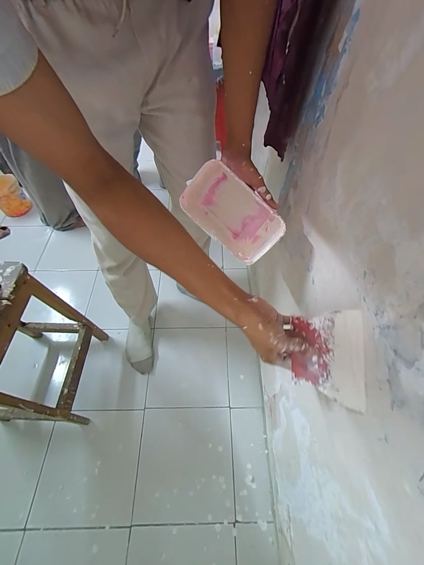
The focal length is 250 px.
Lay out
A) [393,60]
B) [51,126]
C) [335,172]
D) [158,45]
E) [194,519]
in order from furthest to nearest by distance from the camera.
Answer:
[194,519] > [158,45] > [335,172] > [393,60] > [51,126]

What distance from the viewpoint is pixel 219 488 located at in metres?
0.758

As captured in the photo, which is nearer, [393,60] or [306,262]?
[393,60]

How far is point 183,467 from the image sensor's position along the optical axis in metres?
0.792

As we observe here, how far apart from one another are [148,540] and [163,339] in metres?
0.585

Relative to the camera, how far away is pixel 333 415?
398mm

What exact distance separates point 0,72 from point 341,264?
0.407 m

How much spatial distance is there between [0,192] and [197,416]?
145.9 cm

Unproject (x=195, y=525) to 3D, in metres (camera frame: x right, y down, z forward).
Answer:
(-0.049, 0.704, 0.718)

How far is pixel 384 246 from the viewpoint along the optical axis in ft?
0.882

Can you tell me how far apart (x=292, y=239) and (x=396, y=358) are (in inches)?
13.96

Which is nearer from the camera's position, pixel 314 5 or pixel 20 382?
pixel 314 5

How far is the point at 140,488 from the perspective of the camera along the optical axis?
2.493ft

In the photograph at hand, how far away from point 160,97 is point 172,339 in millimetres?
801

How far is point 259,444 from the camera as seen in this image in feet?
2.703

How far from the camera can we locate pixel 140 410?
871 millimetres

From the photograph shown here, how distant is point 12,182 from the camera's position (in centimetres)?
134.6

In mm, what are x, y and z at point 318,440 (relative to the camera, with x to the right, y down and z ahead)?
(196, 292, 456)

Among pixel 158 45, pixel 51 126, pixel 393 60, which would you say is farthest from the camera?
pixel 158 45

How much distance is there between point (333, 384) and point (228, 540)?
701mm

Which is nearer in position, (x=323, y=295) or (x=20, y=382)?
(x=323, y=295)

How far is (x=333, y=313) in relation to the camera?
341 mm

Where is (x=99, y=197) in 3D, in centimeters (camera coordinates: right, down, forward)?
(-13.7, -10.3, 30.0)
